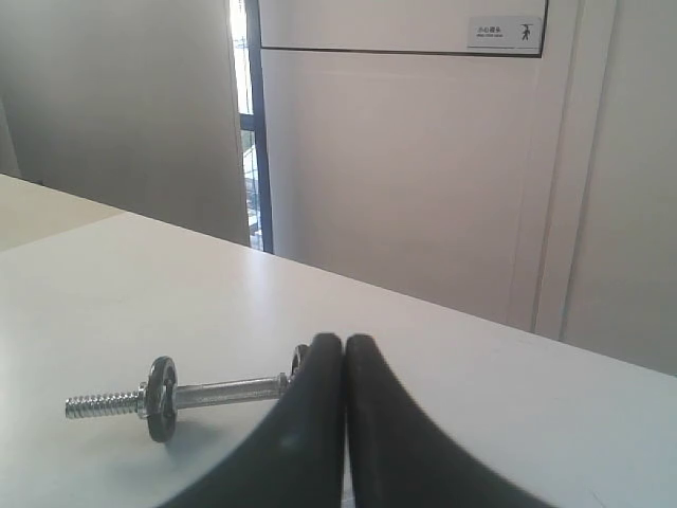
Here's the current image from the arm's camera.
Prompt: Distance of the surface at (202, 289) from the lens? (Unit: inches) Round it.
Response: About 37 in

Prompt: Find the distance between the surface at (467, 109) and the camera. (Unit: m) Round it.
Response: About 1.10 m

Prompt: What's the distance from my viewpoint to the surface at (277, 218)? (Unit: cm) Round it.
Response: About 162 cm

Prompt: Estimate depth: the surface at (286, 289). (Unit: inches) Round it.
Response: About 37 in

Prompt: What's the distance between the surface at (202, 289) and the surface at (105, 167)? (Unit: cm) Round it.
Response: About 132 cm

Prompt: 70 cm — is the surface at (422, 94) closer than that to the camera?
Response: No

